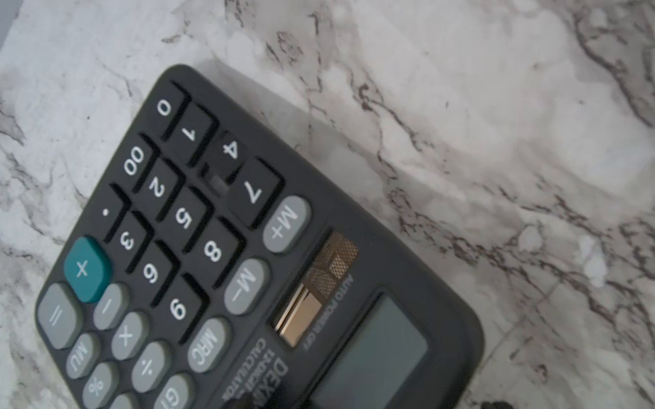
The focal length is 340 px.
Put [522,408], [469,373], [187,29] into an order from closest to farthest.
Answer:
[469,373] → [522,408] → [187,29]

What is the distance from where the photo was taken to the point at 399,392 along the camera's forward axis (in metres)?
0.074

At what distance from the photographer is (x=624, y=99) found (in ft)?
0.302

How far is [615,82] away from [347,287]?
95 millimetres

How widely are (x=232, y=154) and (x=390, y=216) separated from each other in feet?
0.176

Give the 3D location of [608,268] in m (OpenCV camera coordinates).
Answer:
(0.081, 0.017, 0.090)

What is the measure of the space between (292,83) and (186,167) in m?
0.046

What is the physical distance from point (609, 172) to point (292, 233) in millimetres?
92

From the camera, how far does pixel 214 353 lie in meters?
0.100

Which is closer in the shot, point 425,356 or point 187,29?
point 425,356

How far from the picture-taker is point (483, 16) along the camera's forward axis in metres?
0.108

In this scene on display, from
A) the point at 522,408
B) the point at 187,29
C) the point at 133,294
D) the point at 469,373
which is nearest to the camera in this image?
the point at 469,373

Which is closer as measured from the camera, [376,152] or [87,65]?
[376,152]

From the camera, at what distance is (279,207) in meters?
0.100

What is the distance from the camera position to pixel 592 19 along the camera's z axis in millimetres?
97

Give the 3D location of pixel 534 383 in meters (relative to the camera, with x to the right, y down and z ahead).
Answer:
(0.062, 0.050, 0.094)

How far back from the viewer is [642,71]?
0.298ft

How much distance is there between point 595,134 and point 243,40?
0.125 meters

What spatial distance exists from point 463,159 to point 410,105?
24 millimetres

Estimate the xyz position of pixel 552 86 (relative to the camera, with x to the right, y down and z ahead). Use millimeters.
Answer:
(68, -33, 99)

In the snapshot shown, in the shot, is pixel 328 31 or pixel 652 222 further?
pixel 328 31

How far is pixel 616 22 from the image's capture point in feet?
0.309

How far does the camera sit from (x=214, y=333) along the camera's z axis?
0.101 meters
